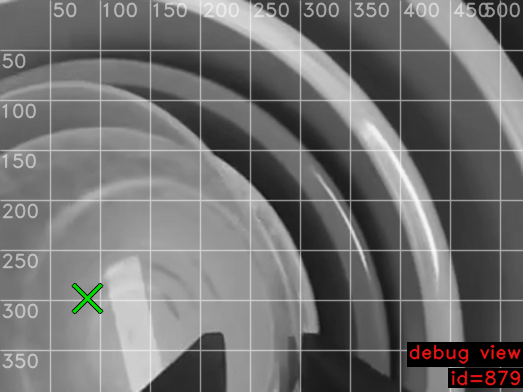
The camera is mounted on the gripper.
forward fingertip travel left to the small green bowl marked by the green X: 1.3 in
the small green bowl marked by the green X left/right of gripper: Left
